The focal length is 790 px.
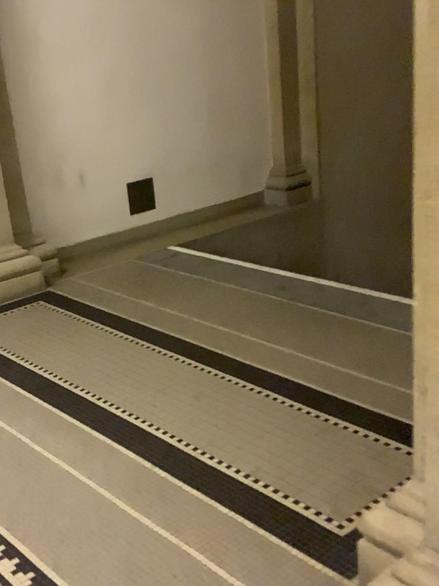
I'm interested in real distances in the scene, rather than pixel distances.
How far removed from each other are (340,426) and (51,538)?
3.26ft

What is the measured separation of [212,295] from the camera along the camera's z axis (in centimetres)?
394

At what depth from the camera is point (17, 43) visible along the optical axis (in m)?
4.29

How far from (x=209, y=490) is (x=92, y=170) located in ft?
9.49

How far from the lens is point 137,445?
8.49ft

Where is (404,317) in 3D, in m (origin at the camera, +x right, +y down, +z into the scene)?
(0.80, 0.11, 3.49)

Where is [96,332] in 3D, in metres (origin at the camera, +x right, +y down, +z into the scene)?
(-0.56, 0.18, 3.58)

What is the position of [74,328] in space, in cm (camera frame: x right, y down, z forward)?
(-67, 16, 364)

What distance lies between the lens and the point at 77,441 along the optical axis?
264 centimetres

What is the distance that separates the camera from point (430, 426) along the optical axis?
1.57 metres

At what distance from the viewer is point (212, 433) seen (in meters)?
2.61

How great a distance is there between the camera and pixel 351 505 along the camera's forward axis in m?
2.20

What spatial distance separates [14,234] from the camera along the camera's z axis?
4.39 metres

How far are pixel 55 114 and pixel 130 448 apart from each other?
257cm

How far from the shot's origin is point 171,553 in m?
2.03
